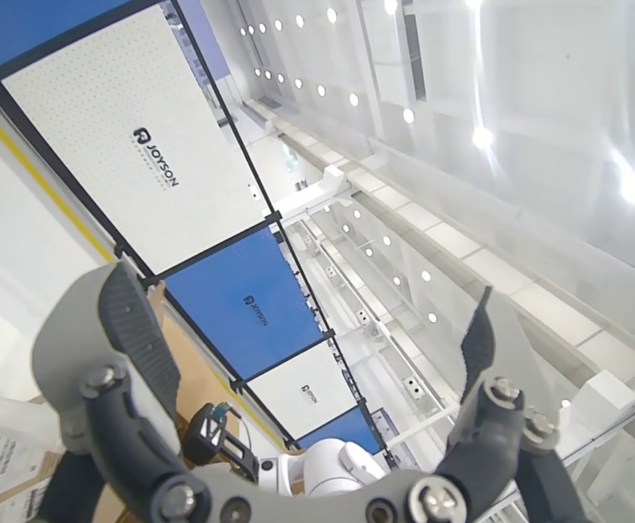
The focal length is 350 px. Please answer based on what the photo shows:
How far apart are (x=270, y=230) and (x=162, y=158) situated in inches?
36.90

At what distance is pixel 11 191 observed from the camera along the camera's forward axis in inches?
62.72

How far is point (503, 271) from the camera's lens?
9501mm

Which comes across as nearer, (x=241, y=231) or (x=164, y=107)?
(x=164, y=107)

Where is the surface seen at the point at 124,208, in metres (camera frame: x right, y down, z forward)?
(-1.305, -0.362, 2.296)

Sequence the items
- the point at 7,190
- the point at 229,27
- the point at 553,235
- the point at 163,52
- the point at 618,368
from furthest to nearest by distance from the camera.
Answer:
1. the point at 229,27
2. the point at 553,235
3. the point at 618,368
4. the point at 163,52
5. the point at 7,190

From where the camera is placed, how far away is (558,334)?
789.0 centimetres

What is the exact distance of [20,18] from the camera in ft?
5.428

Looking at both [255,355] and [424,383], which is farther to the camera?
[424,383]

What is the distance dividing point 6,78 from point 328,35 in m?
13.139

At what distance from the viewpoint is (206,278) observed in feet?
9.096

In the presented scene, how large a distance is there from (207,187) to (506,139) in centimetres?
896.1

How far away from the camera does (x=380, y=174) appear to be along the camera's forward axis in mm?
13272

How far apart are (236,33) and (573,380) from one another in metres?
17.426

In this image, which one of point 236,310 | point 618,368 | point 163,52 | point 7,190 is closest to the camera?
point 7,190

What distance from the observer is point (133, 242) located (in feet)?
7.961

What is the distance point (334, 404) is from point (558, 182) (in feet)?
25.458

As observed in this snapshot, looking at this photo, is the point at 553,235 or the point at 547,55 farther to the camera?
the point at 553,235

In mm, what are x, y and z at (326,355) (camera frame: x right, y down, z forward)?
(103, 1009, 3674)

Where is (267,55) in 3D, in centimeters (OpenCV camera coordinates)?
(-224.3, -935.9, 1565.6)

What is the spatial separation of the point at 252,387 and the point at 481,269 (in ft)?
26.652

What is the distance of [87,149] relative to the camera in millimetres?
2048

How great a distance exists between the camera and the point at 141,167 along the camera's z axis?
2.212 m
